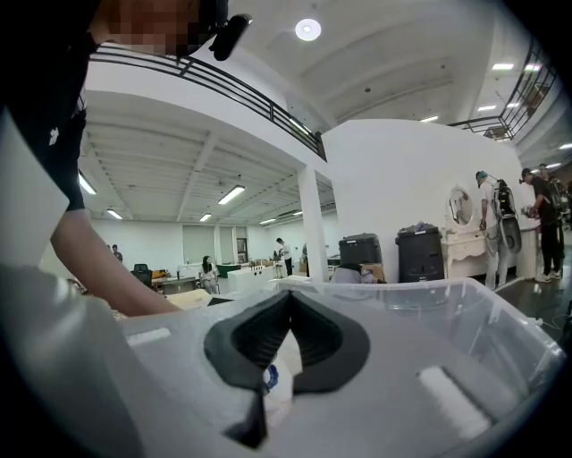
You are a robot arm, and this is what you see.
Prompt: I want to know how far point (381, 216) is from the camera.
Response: Depth: 216 cm.

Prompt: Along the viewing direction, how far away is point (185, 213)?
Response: Point (185, 213) sits about 421 cm away.

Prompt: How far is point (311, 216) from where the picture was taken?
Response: It's about 209 cm away.

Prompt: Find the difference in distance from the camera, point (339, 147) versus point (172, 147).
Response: About 132 cm.

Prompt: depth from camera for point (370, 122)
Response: Depth: 226 cm.

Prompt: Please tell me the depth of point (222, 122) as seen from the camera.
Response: The camera is 116 cm from point (222, 122).

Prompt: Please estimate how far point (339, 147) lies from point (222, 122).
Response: I'd say 254 cm.

